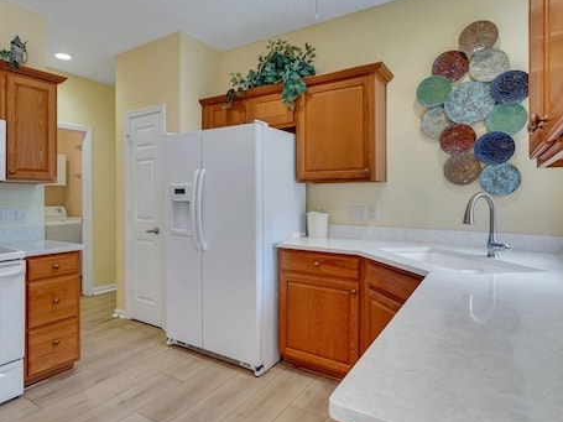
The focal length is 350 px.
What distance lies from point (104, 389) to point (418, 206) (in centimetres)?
259

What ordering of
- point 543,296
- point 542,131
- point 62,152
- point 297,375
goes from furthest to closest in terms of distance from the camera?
point 62,152
point 297,375
point 543,296
point 542,131

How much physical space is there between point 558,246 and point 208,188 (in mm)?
2318

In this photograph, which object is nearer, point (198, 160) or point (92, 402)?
point (92, 402)

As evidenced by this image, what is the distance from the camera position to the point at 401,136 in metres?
2.90

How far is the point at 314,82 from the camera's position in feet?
9.33

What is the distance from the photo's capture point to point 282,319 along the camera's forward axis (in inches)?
108

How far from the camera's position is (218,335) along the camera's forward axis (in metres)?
2.72

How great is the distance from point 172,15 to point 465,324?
309 centimetres

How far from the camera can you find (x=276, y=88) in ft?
9.85

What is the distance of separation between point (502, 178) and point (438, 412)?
2363 mm

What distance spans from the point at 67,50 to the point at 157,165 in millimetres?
1611

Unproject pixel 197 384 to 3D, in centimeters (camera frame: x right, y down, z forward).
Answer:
(-59, 119, 243)

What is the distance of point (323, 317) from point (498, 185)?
1477mm

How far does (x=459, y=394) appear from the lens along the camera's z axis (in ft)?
2.24

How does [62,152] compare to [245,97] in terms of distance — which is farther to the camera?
[62,152]

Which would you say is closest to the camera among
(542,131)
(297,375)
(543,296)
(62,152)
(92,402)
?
(542,131)

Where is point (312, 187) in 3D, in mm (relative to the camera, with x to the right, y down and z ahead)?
(259, -216, 3240)

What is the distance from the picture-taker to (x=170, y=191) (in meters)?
2.90

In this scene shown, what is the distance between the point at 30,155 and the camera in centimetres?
237

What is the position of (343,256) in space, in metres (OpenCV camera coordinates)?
(0.40, 0.31, 2.49)

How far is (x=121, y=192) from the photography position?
3605 millimetres

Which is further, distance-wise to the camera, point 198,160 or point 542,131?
point 198,160
